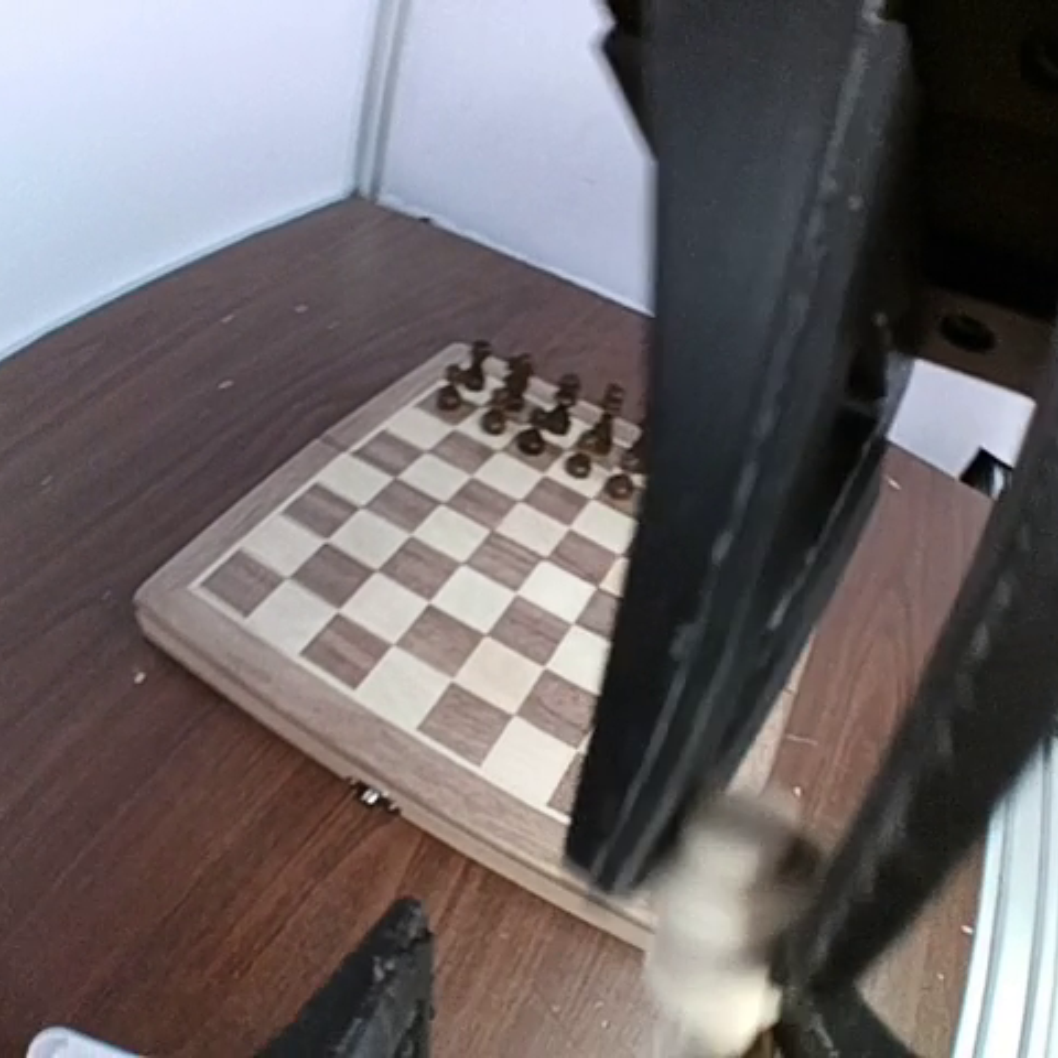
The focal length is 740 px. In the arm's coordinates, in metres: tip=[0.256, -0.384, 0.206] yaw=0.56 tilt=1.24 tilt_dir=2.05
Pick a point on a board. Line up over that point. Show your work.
Board: pixel (402, 600)
Going straight down, the gripper lands at: (589, 935)
Error right in the image ~ -0.050 m
Error up in the image ~ 0.194 m
Image right, in the arm's axes = (cos(yaw), sin(yaw)) = (cos(0.56), sin(0.56)) = (0.847, 0.531)
Image up, in the arm's axes = (-sin(yaw), cos(yaw)) = (-0.531, 0.847)
Move = error right * image right + error up * image up = -0.050 * (0.847, 0.531) + 0.194 * (-0.531, 0.847) = (-0.145, 0.138) m
Goal = tip + move = (0.256, -0.384) + (-0.145, 0.138) = (0.111, -0.246) m
Length of the move = sqrt((-0.145)**2 + 0.138**2) = 0.200 m
Lined up before moving (within 0.02 m)? 0.200 >= 0.02, so no
